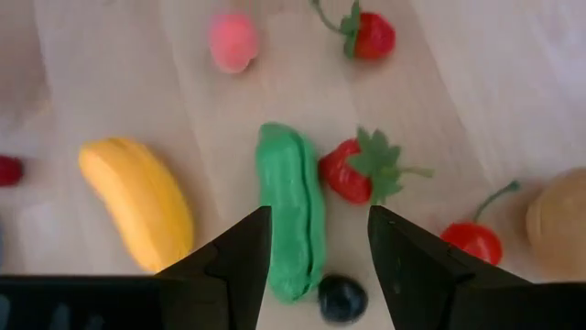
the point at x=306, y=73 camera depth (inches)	6.6
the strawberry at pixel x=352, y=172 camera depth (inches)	5.2
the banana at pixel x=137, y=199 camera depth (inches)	5.8
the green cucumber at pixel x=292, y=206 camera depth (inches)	5.4
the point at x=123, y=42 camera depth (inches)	7.6
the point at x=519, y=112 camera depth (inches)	5.7
